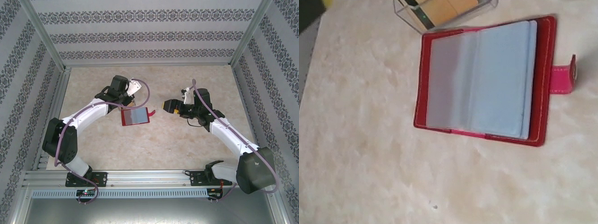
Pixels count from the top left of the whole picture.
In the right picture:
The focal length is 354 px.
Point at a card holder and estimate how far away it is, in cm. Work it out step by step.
Position in the image: (488, 80)
Endpoints: (490, 139), (502, 23)
Span in the image = √((502 − 490)² + (139 − 23)²) = 117 px
Physical span ≈ 10.2 cm
Distance = focal length × physical span ÷ span in the image = 354 × 10.2 ÷ 117 = 30.9 cm
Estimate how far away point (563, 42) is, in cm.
27.1
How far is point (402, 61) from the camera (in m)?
0.44
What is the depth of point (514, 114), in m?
0.28
